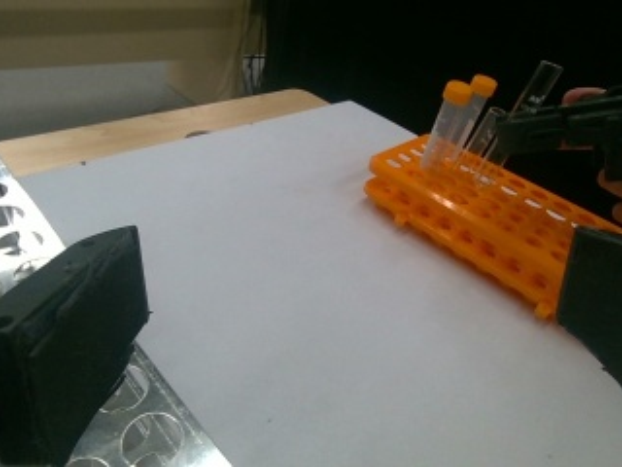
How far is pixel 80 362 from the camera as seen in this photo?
0.068 m

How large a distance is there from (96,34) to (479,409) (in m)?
1.618

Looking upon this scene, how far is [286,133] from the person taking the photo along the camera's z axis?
506 millimetres

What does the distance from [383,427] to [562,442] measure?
114 mm

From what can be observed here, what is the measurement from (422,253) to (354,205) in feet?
0.271

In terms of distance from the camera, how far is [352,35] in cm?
133.6

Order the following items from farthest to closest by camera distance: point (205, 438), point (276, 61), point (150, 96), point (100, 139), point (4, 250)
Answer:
point (150, 96) → point (276, 61) → point (100, 139) → point (4, 250) → point (205, 438)

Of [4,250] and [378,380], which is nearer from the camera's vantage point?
[4,250]

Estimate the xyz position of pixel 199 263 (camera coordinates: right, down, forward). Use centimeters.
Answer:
(-8.2, 2.2, 30.8)

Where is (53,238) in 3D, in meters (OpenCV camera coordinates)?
(-0.123, 0.002, 0.199)

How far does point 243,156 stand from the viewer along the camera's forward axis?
442 millimetres

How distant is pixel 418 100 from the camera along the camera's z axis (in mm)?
1224

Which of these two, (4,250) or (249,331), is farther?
(249,331)

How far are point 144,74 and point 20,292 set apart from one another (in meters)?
2.525

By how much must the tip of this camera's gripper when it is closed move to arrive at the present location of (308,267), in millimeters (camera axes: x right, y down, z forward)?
(-11, 25, 219)

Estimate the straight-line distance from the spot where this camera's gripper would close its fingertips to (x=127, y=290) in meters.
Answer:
0.054

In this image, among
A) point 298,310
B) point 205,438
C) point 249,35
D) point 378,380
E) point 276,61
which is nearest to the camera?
point 205,438

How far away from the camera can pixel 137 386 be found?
152 mm

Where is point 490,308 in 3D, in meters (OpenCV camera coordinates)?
(0.143, 0.060, 0.337)

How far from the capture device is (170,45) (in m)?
1.610

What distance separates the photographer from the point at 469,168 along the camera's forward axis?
1.364ft

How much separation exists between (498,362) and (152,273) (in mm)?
249

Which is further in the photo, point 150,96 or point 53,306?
point 150,96

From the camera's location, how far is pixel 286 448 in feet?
0.715

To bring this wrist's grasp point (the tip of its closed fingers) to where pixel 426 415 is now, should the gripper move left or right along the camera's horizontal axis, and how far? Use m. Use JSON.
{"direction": "right", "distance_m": 0.060}

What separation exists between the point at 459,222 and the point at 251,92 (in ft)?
5.617

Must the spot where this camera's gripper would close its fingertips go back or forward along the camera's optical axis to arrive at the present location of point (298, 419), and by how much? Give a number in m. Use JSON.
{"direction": "forward", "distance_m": 0.120}
